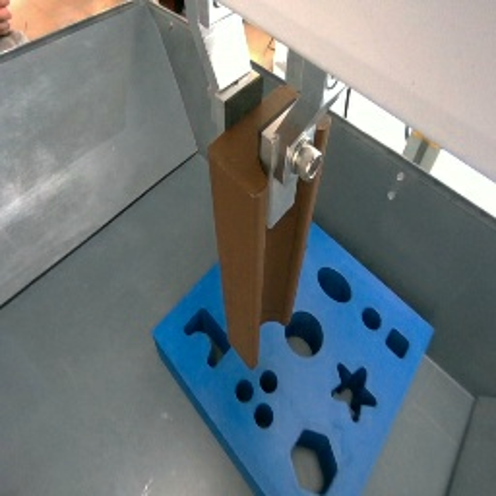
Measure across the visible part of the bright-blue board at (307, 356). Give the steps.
Actual size ≈ 22.9 cm
Endpoints: (224, 447), (376, 282)
Size in pixels = √((376 − 224)² + (447 − 282)²) = 224 px
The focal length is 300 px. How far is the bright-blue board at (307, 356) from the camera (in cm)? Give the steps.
Depth = focal length × actual size / size in pixels = 300 × 22.9 / 224 = 30.7 cm
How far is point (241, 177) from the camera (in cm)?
12.2
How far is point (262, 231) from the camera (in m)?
0.14
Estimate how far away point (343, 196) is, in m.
0.40
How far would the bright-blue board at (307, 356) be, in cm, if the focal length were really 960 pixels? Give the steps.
Depth = focal length × actual size / size in pixels = 960 × 22.9 / 224 = 98.1 cm
